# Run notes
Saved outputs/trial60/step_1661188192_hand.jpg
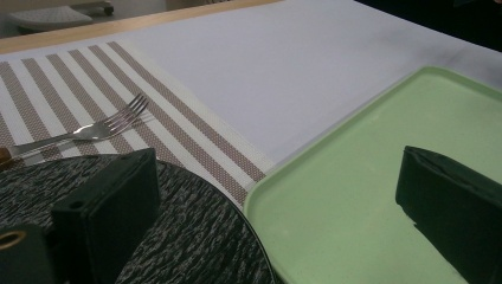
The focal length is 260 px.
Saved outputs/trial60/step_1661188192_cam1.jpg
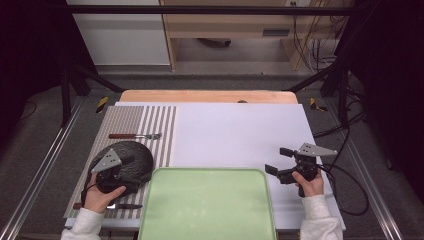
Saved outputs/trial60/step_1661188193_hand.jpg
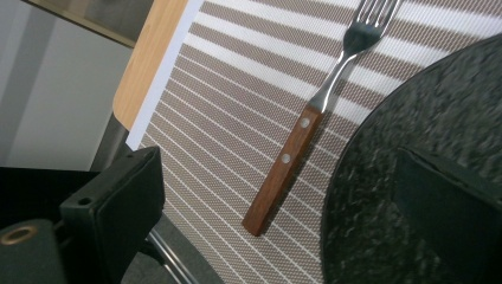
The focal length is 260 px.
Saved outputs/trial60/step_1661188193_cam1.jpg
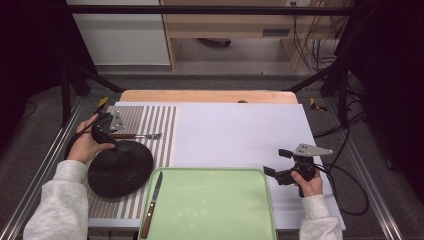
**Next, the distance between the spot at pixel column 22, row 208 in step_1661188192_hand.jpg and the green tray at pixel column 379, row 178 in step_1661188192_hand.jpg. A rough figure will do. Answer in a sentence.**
The estimated distance from the green tray at pixel column 379, row 178 in step_1661188192_hand.jpg to the spot at pixel column 22, row 208 in step_1661188192_hand.jpg is 25 cm.

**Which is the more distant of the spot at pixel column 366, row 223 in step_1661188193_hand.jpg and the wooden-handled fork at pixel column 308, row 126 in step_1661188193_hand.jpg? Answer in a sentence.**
Out of the spot at pixel column 366, row 223 in step_1661188193_hand.jpg and the wooden-handled fork at pixel column 308, row 126 in step_1661188193_hand.jpg, the one further from the camera is the wooden-handled fork at pixel column 308, row 126 in step_1661188193_hand.jpg.

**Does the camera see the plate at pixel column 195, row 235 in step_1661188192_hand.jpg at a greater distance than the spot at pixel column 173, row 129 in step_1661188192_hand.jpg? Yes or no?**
no

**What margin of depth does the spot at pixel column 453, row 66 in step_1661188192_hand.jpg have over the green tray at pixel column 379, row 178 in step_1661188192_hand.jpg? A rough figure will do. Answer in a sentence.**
Seen from the camera, the spot at pixel column 453, row 66 in step_1661188192_hand.jpg lies further off than the green tray at pixel column 379, row 178 in step_1661188192_hand.jpg by about 18 cm.

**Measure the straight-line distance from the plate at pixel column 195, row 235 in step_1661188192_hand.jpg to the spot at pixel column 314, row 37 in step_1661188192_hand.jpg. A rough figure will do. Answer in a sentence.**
The distance from the plate at pixel column 195, row 235 in step_1661188192_hand.jpg to the spot at pixel column 314, row 37 in step_1661188192_hand.jpg is 39 cm.

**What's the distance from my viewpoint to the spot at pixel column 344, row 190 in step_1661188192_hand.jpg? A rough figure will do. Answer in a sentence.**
The photo places the spot at pixel column 344, row 190 in step_1661188192_hand.jpg at a depth of 20 cm.

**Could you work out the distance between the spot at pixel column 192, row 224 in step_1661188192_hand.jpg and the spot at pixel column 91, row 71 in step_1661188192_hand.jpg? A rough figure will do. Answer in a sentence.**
The vector from the spot at pixel column 192, row 224 in step_1661188192_hand.jpg to the spot at pixel column 91, row 71 in step_1661188192_hand.jpg has a length of 23 cm.

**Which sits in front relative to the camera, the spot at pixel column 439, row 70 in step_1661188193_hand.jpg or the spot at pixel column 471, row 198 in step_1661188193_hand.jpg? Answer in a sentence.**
Between the spot at pixel column 439, row 70 in step_1661188193_hand.jpg and the spot at pixel column 471, row 198 in step_1661188193_hand.jpg, the lens is nearest to the spot at pixel column 471, row 198 in step_1661188193_hand.jpg.

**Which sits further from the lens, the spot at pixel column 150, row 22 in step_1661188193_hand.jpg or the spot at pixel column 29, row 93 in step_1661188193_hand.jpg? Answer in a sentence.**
Between the spot at pixel column 29, row 93 in step_1661188193_hand.jpg and the spot at pixel column 150, row 22 in step_1661188193_hand.jpg, the object deeper in the scene is the spot at pixel column 29, row 93 in step_1661188193_hand.jpg.

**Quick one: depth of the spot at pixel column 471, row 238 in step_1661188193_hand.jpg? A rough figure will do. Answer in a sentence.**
The camera sees the spot at pixel column 471, row 238 in step_1661188193_hand.jpg at a depth of 6 cm.

